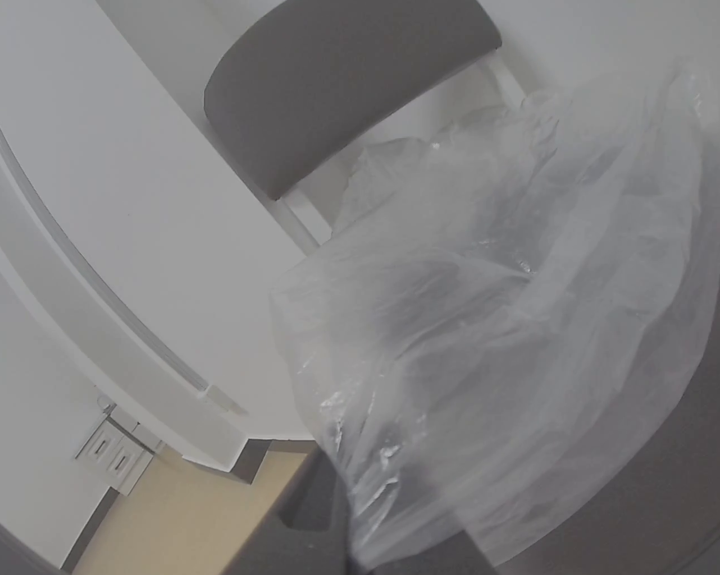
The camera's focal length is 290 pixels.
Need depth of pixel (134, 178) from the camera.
The depth is 37.6 centimeters.
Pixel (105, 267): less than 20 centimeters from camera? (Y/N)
N
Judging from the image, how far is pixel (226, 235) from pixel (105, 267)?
Estimated: 47.6 centimeters.
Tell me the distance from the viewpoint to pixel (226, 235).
Depth: 39.4 centimeters.
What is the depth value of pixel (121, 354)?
It's about 73.2 centimeters away.
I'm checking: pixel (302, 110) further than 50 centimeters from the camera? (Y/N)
N
